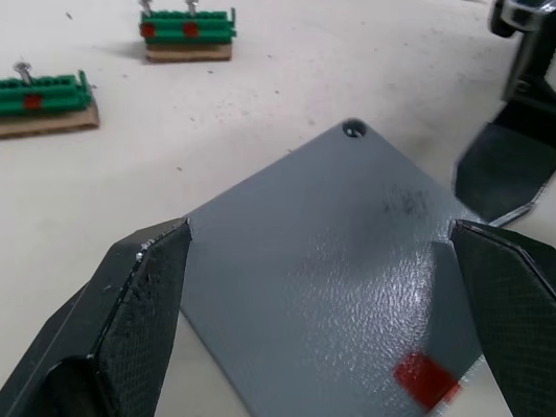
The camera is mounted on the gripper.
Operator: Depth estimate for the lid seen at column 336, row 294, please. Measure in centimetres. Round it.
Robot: 10 cm
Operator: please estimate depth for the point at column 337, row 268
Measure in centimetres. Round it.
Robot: 10 cm
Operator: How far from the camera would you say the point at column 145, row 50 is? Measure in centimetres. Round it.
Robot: 21 cm
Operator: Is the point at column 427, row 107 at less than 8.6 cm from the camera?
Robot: No
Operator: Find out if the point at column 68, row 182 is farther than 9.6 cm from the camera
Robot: Yes
